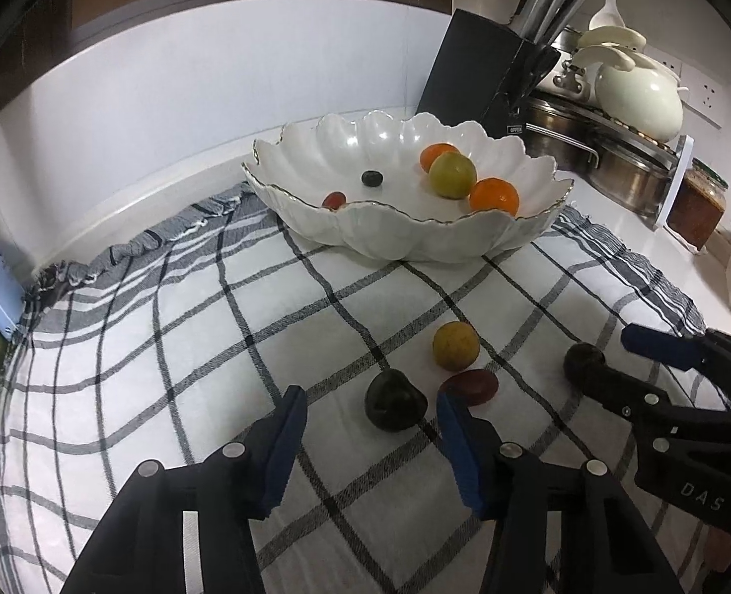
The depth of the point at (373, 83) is 0.371 m.
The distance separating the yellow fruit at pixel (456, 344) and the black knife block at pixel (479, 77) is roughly 0.335 m.
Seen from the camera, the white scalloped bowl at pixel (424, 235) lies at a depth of 0.162 m.
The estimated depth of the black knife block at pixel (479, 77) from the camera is 0.282 m.
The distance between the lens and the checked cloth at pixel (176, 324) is 0.187 m.
